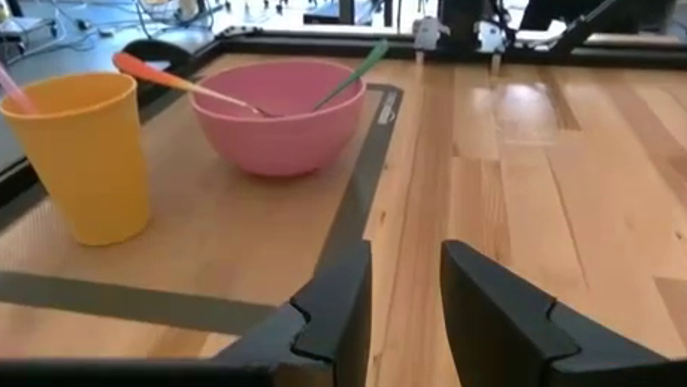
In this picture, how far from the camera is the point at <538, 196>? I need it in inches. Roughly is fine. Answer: 16 inches.
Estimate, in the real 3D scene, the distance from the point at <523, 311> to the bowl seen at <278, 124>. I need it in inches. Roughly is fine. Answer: 12 inches.
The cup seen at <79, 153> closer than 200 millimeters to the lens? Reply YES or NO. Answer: NO.
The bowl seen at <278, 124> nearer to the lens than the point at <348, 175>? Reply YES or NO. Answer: YES.
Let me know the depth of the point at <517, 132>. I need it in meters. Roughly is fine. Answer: 0.50 meters.
